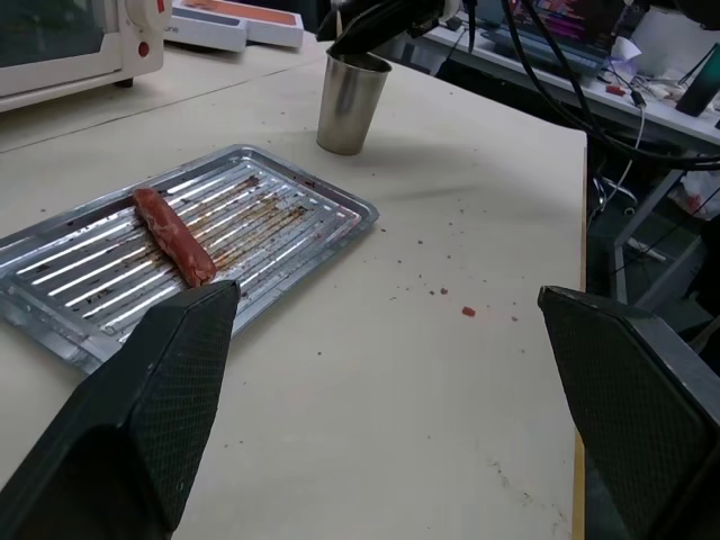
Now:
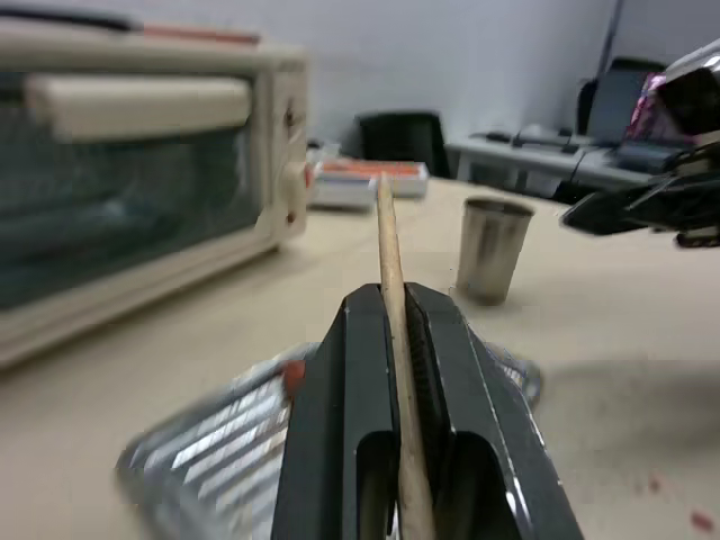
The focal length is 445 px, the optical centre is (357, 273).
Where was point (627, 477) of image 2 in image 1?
[426, 287]
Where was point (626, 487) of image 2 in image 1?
[423, 293]
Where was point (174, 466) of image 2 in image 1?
[18, 275]
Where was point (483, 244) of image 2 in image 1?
[340, 95]
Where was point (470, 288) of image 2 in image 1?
[328, 138]
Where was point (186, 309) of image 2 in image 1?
[22, 139]
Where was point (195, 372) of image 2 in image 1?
[38, 199]
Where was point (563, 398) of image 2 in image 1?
[391, 232]
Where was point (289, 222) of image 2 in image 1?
[141, 54]
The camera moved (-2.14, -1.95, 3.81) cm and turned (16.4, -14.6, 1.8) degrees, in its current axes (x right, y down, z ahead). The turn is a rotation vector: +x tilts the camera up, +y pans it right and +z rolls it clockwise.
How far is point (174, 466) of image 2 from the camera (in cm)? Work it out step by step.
Same point in image 1: (18, 275)
Lens distortion: small
With the camera's turn undone = (18, 275) rotated by (-16.4, 14.6, -1.8) degrees = (163, 405)
Parallax in y = 405 − 466 = -61 px
Pixels from centre = 405 − 273 = 132 px
Depth = (focal length × move down − pixels from centre × move ahead) ÷ parallax = (445 × (-1.95) − 132 × 3.81) ÷ (-61) = (-867.75 − 502.92) ÷ (-61) = -1370.67 ÷ (-61) = 22.5 cm
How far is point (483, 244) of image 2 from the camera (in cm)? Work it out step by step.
Same point in image 1: (340, 95)
Lens distortion: small
With the camera's turn undone = (340, 95) rotated by (-16.4, 14.6, -1.8) degrees = (449, 228)
Parallax in x = 449 − 483 = -34 px
Pixels from centre = 449 − 357 = 92 px
Depth = (focal length × move right − pixels from centre × move ahead) ÷ parallax = (445 × (-2.14) − 92 × 3.81) ÷ (-34) = (-952.3 − 350.52) ÷ (-34) = -1302.82 ÷ (-34) = 38.3 cm
